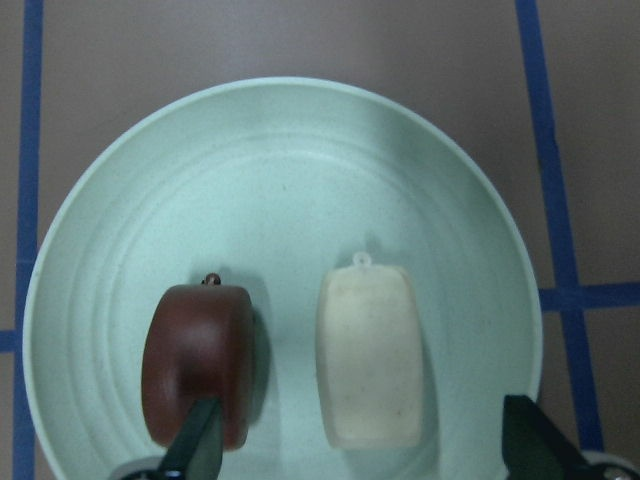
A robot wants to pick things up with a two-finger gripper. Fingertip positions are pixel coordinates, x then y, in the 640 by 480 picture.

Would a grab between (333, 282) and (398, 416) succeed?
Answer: No

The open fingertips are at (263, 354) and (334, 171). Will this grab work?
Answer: No

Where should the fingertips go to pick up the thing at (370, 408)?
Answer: [[293, 352], [438, 342]]

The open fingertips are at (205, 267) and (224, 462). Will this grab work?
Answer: Yes

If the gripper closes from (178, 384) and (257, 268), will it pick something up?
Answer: No

